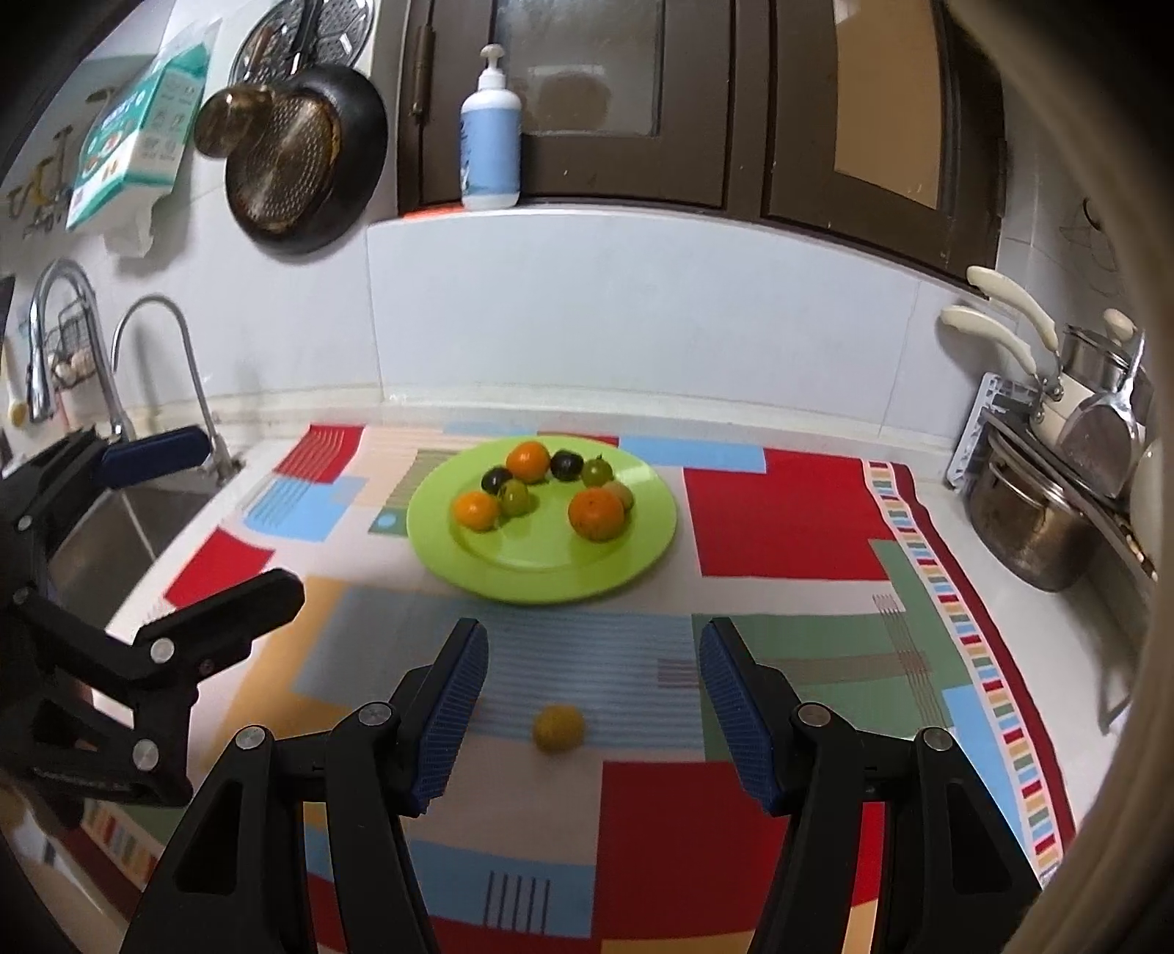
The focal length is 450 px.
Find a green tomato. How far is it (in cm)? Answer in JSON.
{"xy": [515, 494], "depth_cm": 35.9}
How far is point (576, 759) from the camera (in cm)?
21.1
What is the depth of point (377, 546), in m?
0.34
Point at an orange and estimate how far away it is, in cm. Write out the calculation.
Pixel: (596, 511)
Opposite edges: (568, 514), (624, 514)
Span in pixels = 624 − 568 = 56 px
Actual span ≈ 4.2 cm
Depth = focal length × actual span / span in pixels = 450 × 4.2 / 56 = 33.8 cm
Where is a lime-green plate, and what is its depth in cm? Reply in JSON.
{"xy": [523, 561], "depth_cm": 33.0}
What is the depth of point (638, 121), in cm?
35.2
